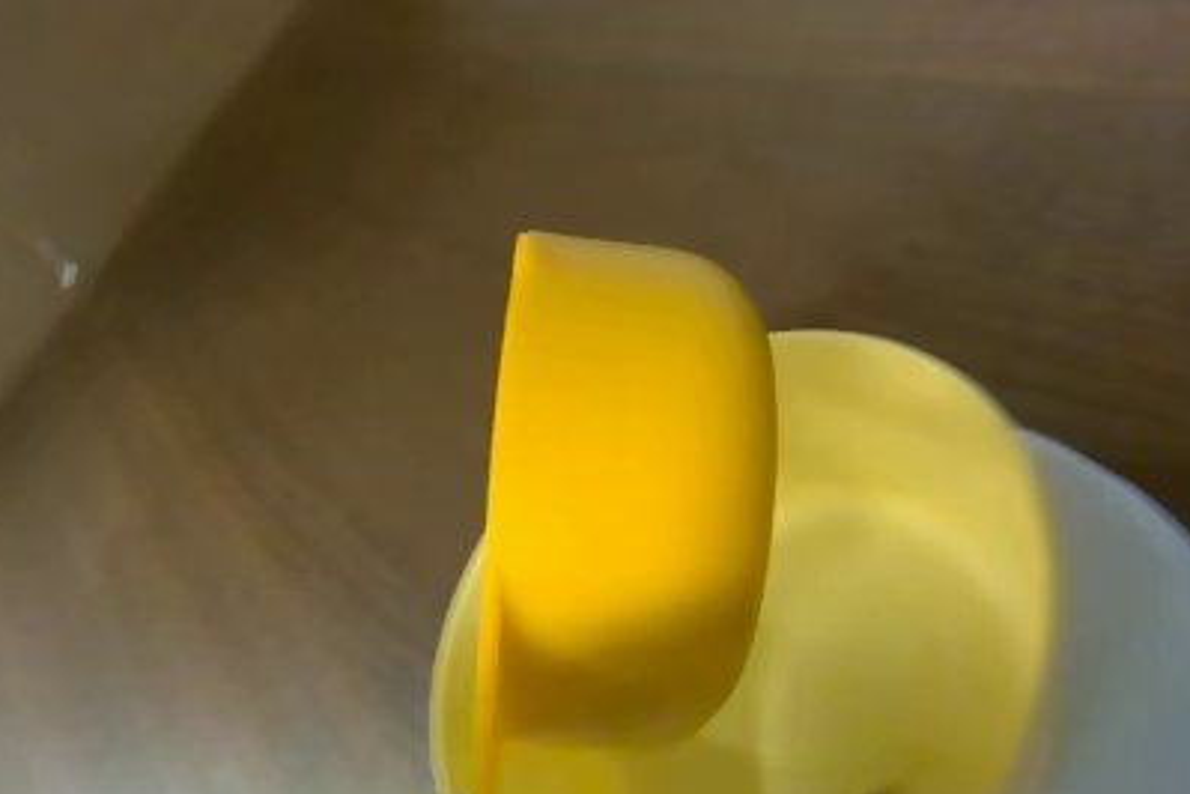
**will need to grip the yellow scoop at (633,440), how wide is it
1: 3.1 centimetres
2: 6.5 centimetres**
1

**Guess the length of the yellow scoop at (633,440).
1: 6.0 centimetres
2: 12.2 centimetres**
1

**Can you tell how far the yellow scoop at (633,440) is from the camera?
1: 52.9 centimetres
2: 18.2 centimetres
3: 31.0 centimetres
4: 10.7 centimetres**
4

